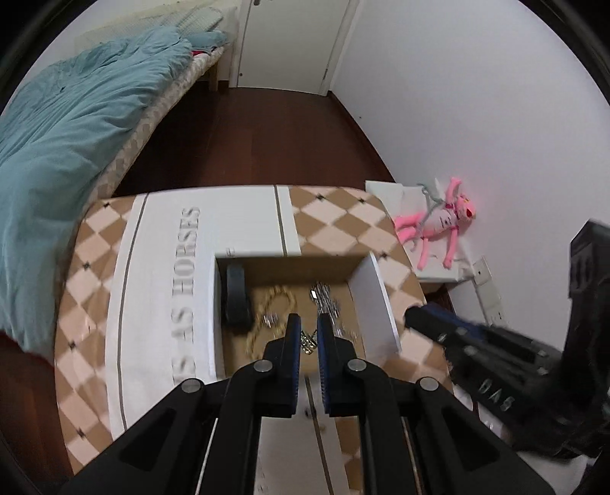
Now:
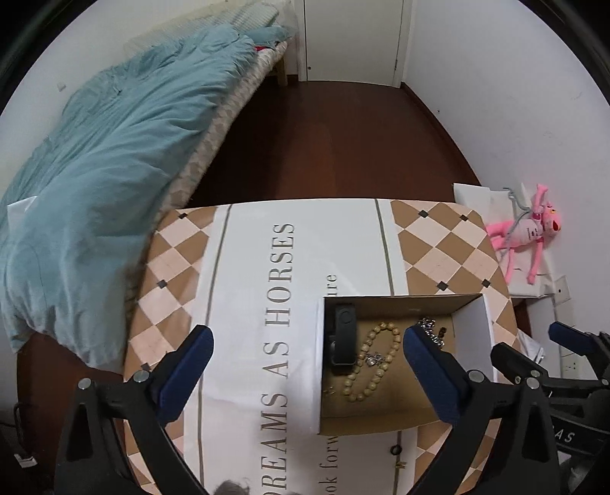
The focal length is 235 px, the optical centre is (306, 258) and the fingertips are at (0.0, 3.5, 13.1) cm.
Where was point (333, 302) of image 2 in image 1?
[224, 262]
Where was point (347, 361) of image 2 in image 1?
[240, 316]
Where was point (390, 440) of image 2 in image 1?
[301, 401]
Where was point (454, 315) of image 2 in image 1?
[349, 281]
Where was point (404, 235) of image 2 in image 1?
[299, 215]
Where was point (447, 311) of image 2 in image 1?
[341, 276]
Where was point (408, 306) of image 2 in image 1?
[297, 268]
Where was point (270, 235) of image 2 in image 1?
[179, 218]
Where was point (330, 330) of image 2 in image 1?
[225, 291]
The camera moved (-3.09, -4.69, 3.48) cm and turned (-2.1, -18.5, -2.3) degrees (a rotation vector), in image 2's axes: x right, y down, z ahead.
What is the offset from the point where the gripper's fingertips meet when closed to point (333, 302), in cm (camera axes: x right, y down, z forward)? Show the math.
Match in image 1: (224, 262)
Lens distortion: small
Corrected for the turn = (224, 262) rotated by (2.1, 18.5, 2.3) degrees = (303, 252)
Shift in y = 252 - 302 = -50 px
Pixels from centre = 252 - 258 = -6 px
Depth = (focal length * move down - pixels from centre * move ahead) / shift = (235 * (-4.69) - (-6) * 3.48) / (-50) = (-1102.15 - (-20.88)) / (-50) = -1081.27 / (-50) = 21.6 cm
Right of the camera = (x - centre x) * depth / focal length = (333 - 306) * 21.6 / 235 = 2.5 cm
Down from the camera = (y - centre y) * depth / focal length = (302 - 258) * 21.6 / 235 = 4.0 cm
Offset = (right, down, depth) - fingertips = (2.5, 4.0, 21.6) - (0.0, 3.5, 13.1) = (2.5, 0.5, 8.5) cm
Between the fingers? no
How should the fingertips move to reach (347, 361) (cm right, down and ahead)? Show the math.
Match in image 1: (240, 316)
Lens distortion: too large to triangulate
Depth by eye ≈ 19.5 cm
Right of the camera ≈ 3.7 cm
Down from the camera ≈ 9.2 cm
Offset = (right, down, depth) - fingertips = (3.7, 9.2, 19.5) - (0.0, 3.5, 13.1) = (3.7, 5.7, 6.4) cm
Between the fingers? no
